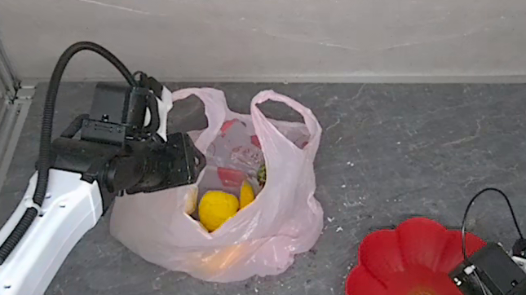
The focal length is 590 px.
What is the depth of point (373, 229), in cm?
101.3
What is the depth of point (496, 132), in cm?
115.6
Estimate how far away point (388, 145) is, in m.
1.13
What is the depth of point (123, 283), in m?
0.95
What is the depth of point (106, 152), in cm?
60.2
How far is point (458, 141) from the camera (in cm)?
113.7
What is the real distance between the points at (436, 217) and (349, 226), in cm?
15.2
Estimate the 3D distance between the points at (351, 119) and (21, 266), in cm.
79.8
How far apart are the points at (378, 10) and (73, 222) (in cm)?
77.6
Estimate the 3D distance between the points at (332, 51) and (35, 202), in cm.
80.7
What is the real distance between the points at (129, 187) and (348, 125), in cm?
60.3
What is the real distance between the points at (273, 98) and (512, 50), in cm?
58.5
